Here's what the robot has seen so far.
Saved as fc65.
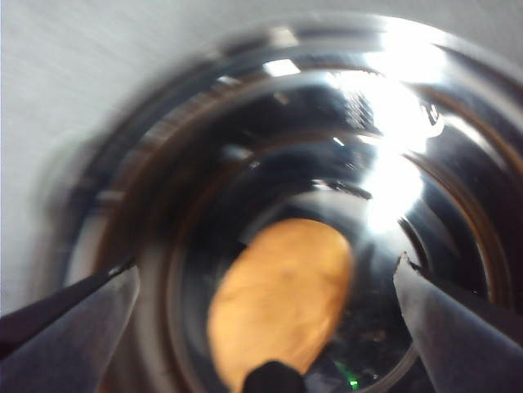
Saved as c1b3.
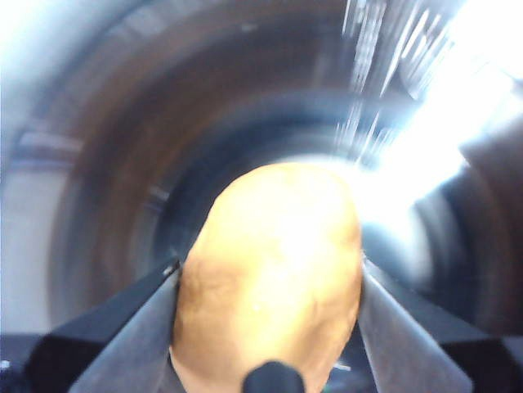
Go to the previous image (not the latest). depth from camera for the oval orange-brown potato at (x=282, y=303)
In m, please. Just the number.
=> 0.17
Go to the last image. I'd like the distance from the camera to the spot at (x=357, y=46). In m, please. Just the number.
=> 0.17
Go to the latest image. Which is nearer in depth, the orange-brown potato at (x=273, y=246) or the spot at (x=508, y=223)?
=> orange-brown potato at (x=273, y=246)
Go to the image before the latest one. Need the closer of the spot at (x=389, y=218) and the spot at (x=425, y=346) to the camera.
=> spot at (x=425, y=346)
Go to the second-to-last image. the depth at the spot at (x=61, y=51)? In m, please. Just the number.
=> 0.39
